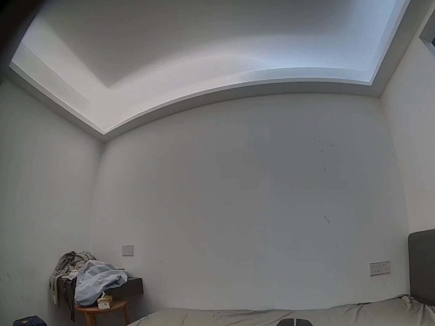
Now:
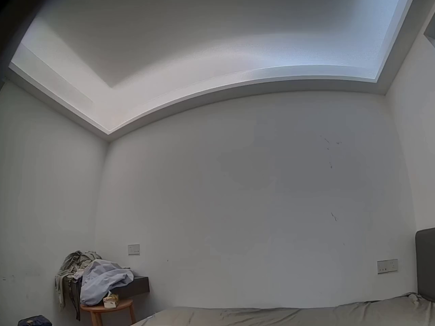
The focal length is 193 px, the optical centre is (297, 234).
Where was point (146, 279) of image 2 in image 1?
[140, 280]
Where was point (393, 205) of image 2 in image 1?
[386, 207]
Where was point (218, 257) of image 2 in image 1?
[212, 258]
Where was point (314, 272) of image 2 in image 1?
[306, 274]
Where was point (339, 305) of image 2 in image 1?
[332, 307]
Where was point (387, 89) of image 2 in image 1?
[382, 92]
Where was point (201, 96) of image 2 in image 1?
[197, 97]
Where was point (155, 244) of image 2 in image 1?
[149, 245]
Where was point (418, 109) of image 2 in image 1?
[412, 113]
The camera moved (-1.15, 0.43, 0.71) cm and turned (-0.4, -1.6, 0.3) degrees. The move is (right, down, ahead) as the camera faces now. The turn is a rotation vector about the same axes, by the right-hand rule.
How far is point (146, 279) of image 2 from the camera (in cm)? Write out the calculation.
Same point in image 1: (140, 280)
Lens distortion: too large to triangulate
Depth by eye ≈ 133.4 cm
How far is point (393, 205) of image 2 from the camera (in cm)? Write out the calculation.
Same point in image 1: (386, 207)
Lens distortion: too large to triangulate
Depth by eye ≈ 138.8 cm
